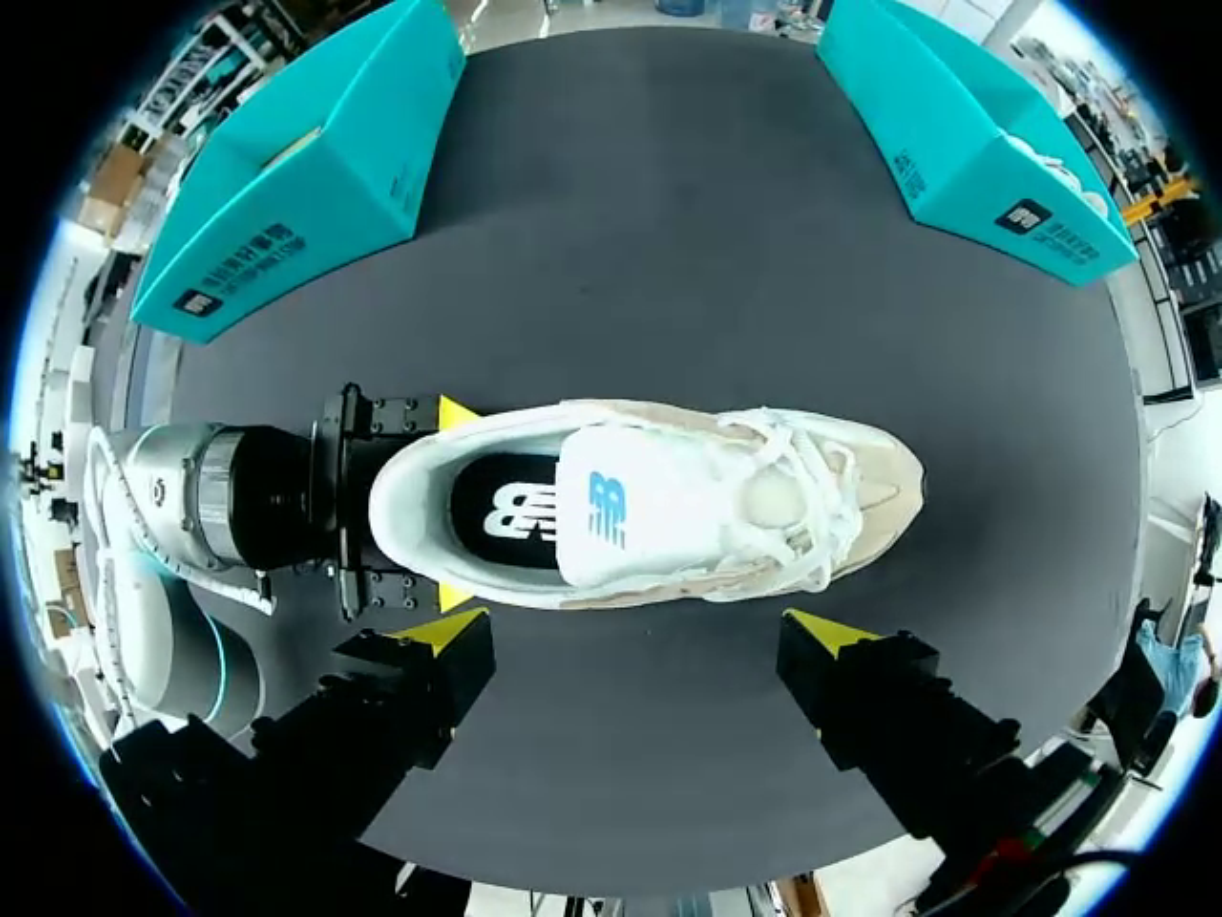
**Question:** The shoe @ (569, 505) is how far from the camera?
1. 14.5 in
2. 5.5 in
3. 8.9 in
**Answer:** 2

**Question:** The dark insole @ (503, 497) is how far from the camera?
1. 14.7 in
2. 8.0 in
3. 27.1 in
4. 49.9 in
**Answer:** 2

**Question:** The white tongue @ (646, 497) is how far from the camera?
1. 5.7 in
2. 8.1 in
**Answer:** 1

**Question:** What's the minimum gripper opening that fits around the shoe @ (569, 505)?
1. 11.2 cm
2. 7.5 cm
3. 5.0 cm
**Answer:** 2

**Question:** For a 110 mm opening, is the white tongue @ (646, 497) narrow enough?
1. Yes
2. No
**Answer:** 1

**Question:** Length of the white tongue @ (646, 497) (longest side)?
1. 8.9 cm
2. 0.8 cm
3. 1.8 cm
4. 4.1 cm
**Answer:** 1

